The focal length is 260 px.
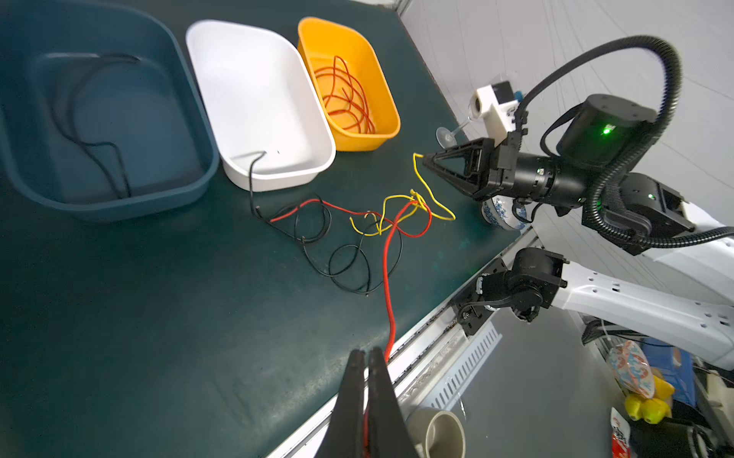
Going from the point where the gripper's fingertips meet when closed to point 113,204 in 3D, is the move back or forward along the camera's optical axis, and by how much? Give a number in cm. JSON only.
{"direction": "forward", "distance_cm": 15.1}

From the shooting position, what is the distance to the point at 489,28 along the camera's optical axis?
2.121ft

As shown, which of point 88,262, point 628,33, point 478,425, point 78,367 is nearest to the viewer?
point 78,367

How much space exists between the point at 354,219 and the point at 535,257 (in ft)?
1.00

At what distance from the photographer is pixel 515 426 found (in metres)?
0.45

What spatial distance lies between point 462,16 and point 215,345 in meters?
0.87

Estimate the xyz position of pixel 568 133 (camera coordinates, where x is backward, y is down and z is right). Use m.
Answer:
(-0.290, -0.091, 0.233)

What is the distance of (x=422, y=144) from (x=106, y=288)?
22.90 inches

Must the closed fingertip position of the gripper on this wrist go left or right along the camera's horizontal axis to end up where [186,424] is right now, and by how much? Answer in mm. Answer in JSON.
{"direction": "left", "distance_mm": 180}

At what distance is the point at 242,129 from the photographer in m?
0.40

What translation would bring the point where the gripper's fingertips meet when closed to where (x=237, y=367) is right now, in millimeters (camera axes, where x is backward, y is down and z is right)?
(-206, 111, -145)

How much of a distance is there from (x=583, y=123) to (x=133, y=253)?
1.678ft

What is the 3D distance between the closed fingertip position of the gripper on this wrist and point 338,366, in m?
0.29

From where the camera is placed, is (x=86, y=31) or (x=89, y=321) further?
(x=86, y=31)

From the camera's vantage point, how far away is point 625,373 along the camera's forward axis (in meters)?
0.62

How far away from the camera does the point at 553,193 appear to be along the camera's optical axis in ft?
1.03

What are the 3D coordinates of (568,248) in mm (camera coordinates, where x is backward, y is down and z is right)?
(-658, 69, 529)

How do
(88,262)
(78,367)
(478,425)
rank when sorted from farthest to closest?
(478,425), (88,262), (78,367)

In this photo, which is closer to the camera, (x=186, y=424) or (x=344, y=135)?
(x=186, y=424)

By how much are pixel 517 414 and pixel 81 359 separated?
62.5 centimetres

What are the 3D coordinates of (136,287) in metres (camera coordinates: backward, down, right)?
(-0.282, 0.070, -0.248)

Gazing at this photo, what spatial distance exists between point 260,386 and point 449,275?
36.4 cm

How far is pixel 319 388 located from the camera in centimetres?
33.3

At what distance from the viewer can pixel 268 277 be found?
13.77 inches

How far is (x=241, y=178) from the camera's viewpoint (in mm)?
329

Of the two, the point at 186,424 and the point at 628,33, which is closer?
the point at 186,424

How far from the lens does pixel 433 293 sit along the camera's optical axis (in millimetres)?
473
